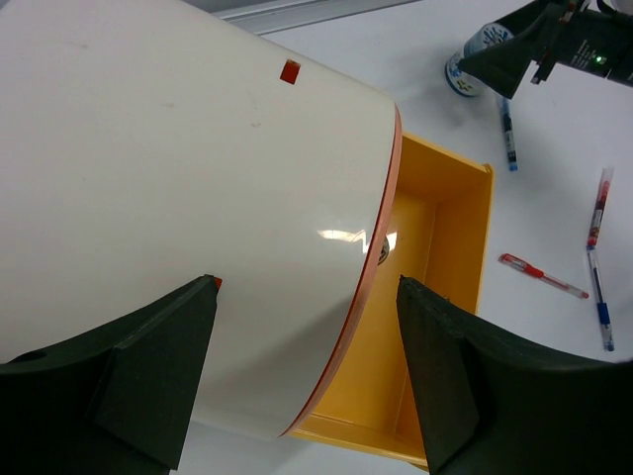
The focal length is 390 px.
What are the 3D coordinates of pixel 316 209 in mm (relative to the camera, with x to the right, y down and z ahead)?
(-1, -12, 157)

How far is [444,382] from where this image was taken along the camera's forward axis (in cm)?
9.4

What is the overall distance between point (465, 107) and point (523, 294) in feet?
0.87

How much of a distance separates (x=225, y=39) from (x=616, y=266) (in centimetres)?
63.9

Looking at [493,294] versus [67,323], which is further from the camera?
[493,294]

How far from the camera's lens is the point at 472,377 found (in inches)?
3.03

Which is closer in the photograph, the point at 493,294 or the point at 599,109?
the point at 493,294

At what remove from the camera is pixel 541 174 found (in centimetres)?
55.8

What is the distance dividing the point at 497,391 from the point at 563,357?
0.02m

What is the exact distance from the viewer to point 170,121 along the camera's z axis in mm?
148

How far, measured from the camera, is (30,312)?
14.1cm

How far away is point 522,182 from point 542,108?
13.9 centimetres

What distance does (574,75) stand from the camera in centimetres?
62.9

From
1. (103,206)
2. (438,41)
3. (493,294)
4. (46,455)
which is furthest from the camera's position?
(438,41)

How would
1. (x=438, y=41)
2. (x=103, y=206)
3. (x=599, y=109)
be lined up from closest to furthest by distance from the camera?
(x=103, y=206)
(x=438, y=41)
(x=599, y=109)

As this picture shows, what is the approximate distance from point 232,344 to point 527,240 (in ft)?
1.59

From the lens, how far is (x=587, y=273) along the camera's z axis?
1.796ft

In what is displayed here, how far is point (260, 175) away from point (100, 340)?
87 mm

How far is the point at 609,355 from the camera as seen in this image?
52.9cm

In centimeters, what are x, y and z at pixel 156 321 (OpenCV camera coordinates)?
(-4.2, 2.1, 9.9)

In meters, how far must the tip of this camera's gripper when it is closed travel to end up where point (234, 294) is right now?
0.03

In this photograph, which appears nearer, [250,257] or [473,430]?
[473,430]

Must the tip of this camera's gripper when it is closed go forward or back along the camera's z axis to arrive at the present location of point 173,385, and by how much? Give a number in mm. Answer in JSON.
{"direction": "back", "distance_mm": 40}

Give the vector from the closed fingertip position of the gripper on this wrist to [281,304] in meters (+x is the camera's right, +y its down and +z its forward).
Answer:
(-0.009, 0.008, 0.007)

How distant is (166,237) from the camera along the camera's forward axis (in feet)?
0.47

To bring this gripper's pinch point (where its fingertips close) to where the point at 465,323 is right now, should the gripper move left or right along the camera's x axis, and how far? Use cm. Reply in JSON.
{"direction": "right", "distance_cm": 4.3}

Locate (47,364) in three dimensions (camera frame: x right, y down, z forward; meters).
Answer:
(-0.048, 0.022, 0.067)
